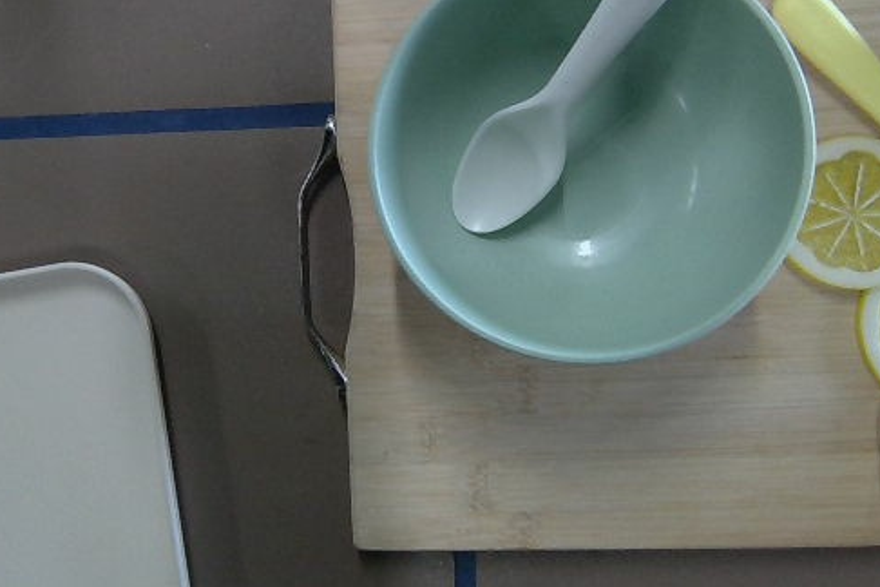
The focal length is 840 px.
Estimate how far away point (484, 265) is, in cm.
29.9
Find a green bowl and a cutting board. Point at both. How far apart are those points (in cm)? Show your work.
Green bowl: pixel (669, 220), depth ≈ 29.3 cm
Cutting board: pixel (734, 441), depth ≈ 32.0 cm
Offset in the image plane ≈ 9.1 cm
Depth offset = 32.0 − 29.3 = 2.7 cm
Distance = √(offset in the image plane² + depth offset²) = √(9.1² + 2.7²) = 9.5 cm
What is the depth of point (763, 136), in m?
0.266
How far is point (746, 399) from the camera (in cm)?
32.1
